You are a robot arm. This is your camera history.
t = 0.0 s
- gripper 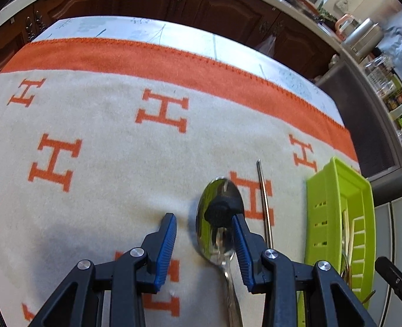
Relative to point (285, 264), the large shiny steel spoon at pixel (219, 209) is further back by 4.8 centimetres.
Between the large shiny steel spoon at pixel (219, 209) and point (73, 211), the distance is 10.6 centimetres.
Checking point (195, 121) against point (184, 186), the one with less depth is point (184, 186).
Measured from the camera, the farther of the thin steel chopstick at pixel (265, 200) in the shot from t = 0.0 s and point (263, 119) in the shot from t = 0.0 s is point (263, 119) in the shot from t = 0.0 s.
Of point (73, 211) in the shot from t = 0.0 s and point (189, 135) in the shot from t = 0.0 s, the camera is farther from point (189, 135) in the shot from t = 0.0 s.
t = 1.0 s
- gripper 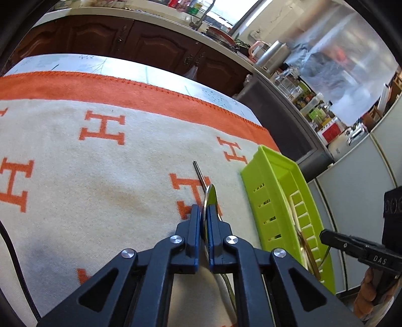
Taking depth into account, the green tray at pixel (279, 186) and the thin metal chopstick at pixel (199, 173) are 8.5 centimetres apart.
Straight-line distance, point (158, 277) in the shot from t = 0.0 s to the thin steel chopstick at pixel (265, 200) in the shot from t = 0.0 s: 12.1 centimetres.
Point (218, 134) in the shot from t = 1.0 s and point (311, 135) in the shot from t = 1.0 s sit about 52.8 centimetres from each other.
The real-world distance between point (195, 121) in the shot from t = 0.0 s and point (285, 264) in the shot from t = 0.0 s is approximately 14.1 centimetres.
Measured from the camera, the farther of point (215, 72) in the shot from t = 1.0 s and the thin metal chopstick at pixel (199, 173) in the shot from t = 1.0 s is point (215, 72) in the shot from t = 1.0 s.
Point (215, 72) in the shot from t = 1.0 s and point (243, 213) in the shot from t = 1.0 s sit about 84.7 centimetres from each other.
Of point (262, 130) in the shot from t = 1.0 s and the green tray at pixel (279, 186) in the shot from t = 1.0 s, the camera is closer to the green tray at pixel (279, 186) in the shot from t = 1.0 s.
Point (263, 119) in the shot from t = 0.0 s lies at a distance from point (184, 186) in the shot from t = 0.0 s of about 13.0 centimetres.
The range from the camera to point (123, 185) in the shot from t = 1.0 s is 11.2 centimetres.
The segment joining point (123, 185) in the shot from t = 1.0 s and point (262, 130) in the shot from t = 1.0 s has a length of 36.1 centimetres.
